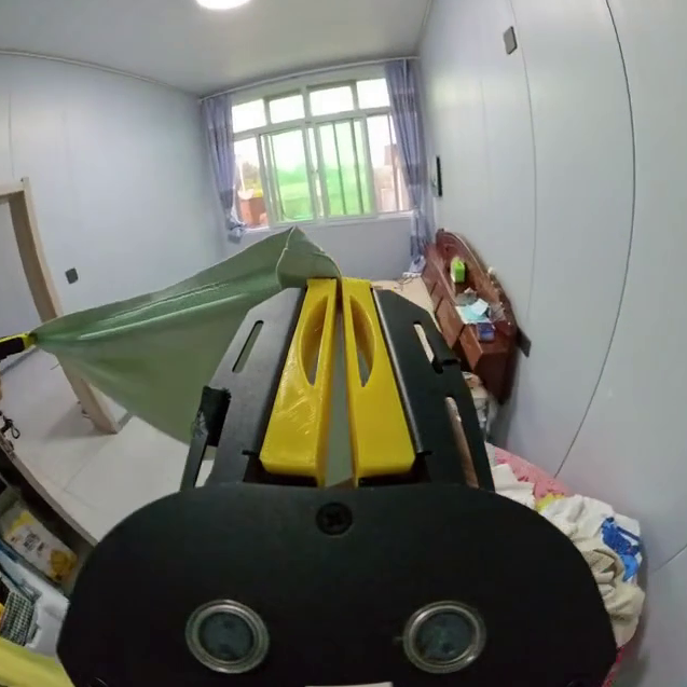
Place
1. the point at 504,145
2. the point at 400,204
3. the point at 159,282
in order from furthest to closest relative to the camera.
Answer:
the point at 400,204, the point at 159,282, the point at 504,145

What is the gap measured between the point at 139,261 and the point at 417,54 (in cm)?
407.6

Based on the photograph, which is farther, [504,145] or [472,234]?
[472,234]

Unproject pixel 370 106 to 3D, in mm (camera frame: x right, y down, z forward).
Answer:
(364, -3050, 3140)

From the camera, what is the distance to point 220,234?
13.469ft

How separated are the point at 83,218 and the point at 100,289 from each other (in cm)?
70.3

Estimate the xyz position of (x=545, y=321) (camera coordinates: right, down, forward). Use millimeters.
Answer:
(920, -69, 1207)

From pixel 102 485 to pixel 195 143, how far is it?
4201mm

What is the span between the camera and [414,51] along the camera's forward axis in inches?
96.07

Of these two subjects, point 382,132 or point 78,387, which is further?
point 382,132

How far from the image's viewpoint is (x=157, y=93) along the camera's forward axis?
2400 millimetres

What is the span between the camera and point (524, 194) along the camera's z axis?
1.16 meters

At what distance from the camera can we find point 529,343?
55.53 inches

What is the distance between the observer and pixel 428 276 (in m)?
3.08

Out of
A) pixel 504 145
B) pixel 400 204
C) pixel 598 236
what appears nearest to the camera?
pixel 598 236

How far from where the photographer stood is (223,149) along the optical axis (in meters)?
3.51

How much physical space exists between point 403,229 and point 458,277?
5.694ft

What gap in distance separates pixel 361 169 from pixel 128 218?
294.7 centimetres

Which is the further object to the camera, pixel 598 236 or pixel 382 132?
pixel 382 132

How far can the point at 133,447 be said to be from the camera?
2.46 meters

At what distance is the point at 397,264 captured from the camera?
3.96m

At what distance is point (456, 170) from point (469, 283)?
3.256 ft

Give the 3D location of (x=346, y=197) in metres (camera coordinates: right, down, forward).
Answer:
(0.046, -1.973, 3.805)
